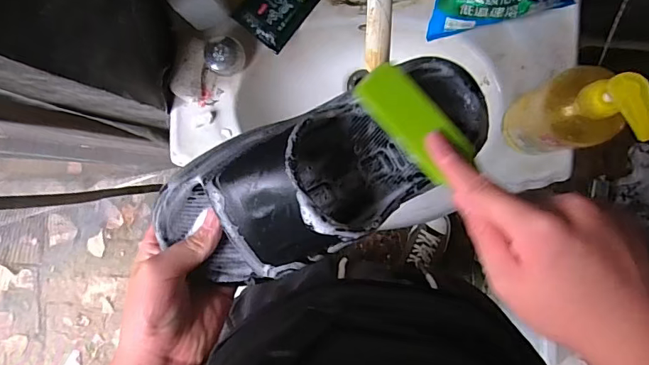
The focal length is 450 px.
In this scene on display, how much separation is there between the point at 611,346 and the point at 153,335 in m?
0.300

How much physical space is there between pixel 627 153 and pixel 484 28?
88.9 cm

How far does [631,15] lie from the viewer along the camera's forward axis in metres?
0.860

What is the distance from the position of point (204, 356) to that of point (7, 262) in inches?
59.47

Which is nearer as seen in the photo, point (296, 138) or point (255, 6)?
point (296, 138)

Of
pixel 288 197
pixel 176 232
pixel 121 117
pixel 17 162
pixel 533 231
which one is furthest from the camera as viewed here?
pixel 121 117

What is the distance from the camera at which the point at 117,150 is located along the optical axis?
2.681 feet

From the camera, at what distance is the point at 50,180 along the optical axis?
67.6 cm

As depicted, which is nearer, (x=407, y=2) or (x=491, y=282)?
(x=491, y=282)

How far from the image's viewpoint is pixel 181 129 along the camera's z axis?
0.689 metres

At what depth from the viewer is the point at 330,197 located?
0.386 meters

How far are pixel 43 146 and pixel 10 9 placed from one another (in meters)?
0.325

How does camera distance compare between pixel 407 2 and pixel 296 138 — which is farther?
pixel 407 2

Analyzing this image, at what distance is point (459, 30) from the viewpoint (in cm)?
62.8

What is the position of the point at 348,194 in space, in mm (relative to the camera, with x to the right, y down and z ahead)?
(20, 9, 385)

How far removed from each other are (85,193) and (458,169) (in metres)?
0.671

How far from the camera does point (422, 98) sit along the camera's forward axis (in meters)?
0.338

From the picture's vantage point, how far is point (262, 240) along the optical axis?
342 millimetres

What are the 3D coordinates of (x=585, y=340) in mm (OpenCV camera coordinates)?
(157, 94, 283)

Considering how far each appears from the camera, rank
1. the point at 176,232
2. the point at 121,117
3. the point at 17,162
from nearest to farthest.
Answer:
the point at 176,232 → the point at 17,162 → the point at 121,117

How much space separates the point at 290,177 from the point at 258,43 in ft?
1.405

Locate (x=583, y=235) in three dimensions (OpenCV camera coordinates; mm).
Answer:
(154, 31, 278)

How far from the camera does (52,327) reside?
1.531 meters
